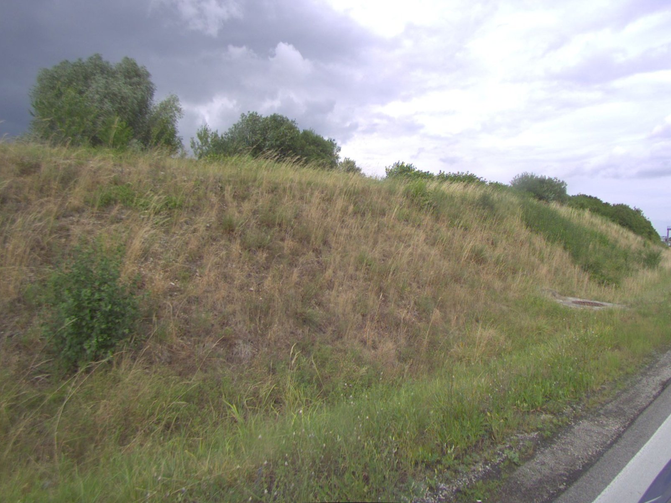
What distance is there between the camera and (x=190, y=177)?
348 inches

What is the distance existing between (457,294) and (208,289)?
18.2 ft

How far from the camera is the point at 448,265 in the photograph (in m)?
10.7

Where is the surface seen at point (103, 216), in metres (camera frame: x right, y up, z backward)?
(-3.72, 0.55, -6.90)

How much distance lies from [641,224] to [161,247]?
71069 millimetres

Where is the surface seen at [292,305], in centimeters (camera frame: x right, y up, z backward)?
(-69, -84, -680)

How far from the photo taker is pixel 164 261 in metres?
6.46

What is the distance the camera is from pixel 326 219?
9.87 m

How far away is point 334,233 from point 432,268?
2.72m

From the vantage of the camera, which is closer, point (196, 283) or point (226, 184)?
point (196, 283)

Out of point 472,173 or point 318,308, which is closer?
point 318,308

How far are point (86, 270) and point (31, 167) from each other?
3682 mm

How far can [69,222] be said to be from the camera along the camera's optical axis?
21.1 ft

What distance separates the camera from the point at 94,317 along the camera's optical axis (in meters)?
4.51

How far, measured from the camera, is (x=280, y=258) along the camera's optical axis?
25.3 feet

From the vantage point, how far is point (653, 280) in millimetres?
17591

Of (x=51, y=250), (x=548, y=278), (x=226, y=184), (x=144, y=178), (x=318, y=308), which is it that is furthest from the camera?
(x=548, y=278)

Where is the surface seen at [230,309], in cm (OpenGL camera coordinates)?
(-154, -82, -624)

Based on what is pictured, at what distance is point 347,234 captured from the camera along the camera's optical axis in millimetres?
9645

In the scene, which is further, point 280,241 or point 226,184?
point 226,184

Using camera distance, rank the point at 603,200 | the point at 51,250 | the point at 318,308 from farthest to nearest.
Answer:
1. the point at 603,200
2. the point at 318,308
3. the point at 51,250

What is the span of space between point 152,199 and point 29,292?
2802 mm

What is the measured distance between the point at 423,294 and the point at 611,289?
9.95 meters
